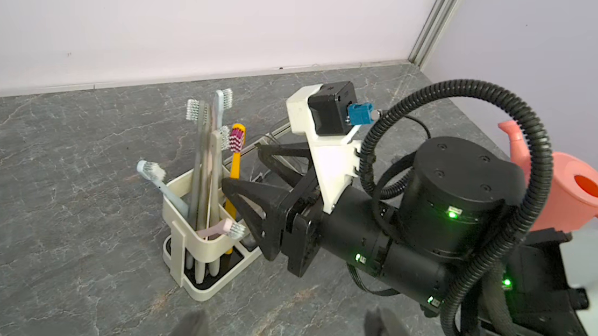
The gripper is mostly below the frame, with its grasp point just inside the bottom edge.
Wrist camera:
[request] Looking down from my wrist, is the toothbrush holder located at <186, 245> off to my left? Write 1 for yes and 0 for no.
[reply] 1
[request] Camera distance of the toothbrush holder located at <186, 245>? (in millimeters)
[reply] 353 mm.
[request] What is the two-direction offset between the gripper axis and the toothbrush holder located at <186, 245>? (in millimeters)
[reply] 93 mm to the left, then 168 mm down.
